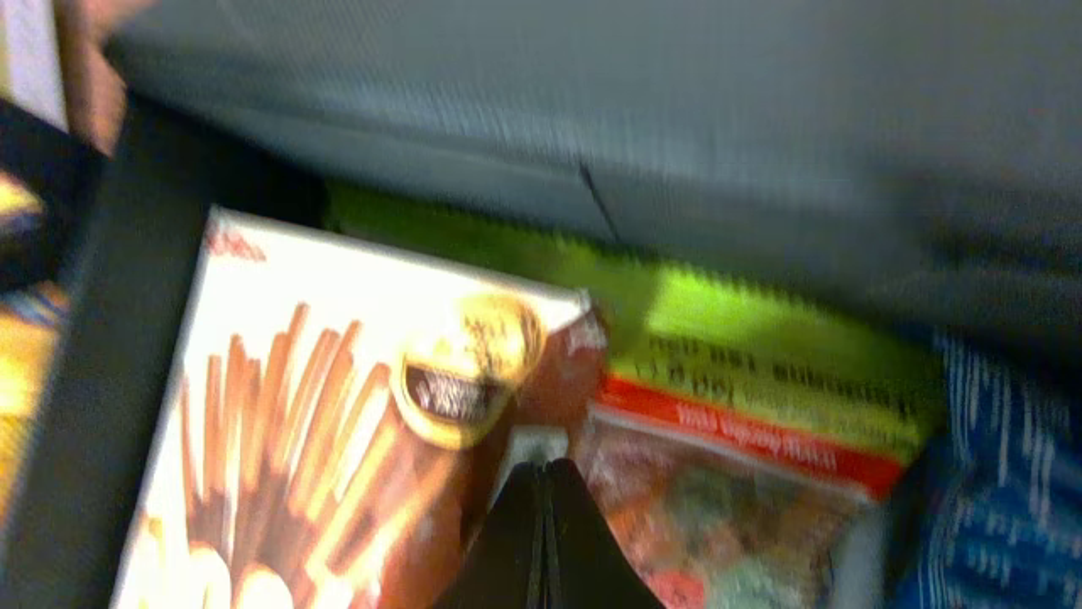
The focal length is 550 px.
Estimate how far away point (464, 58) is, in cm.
7.5
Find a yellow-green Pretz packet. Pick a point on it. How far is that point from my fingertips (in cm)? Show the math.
Where the fingertips would meet: pixel (534, 503), depth: about 9.5 cm
Yellow-green Pretz packet: pixel (746, 369), depth: about 11.2 cm
Forward = object depth - fingertip depth = 11.2 - 9.5 = 1.7 cm
Right of the fingertips: about 4.3 cm
Down from the fingertips: about -2.1 cm
Total distance = sqrt(forward^2 + right^2 + down^2) = sqrt(1.7^2 + 4.3^2 + (-2.1)^2) = 5.1 cm
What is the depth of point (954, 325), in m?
0.090
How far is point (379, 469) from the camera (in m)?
0.088
